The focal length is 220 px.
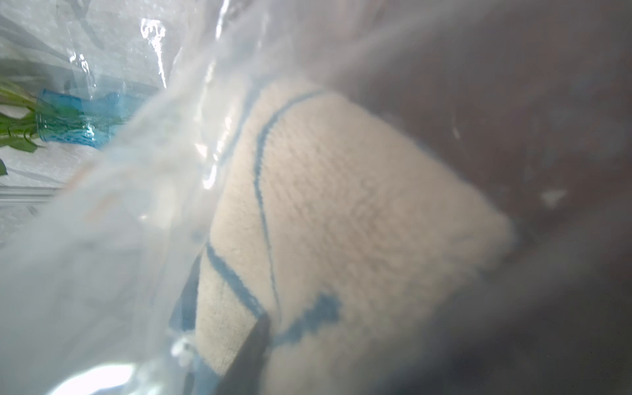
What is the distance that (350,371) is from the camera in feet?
0.227

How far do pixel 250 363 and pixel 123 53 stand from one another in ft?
1.689

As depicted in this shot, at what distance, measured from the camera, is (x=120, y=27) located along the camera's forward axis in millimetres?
350

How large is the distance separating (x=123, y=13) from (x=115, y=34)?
0.039m

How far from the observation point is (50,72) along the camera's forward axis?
0.371 meters

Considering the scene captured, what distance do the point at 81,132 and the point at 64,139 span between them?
26mm

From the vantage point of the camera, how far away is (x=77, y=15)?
1.069 ft

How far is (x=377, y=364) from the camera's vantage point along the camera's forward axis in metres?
0.065

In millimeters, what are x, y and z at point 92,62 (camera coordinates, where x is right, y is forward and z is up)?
(-370, 377, 217)

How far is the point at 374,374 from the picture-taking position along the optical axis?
64mm

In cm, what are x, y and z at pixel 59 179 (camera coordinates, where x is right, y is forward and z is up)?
(-62.7, 55.4, 4.6)

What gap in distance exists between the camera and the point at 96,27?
13.49 inches

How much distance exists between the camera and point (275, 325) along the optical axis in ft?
0.278

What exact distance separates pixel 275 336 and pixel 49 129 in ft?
1.714
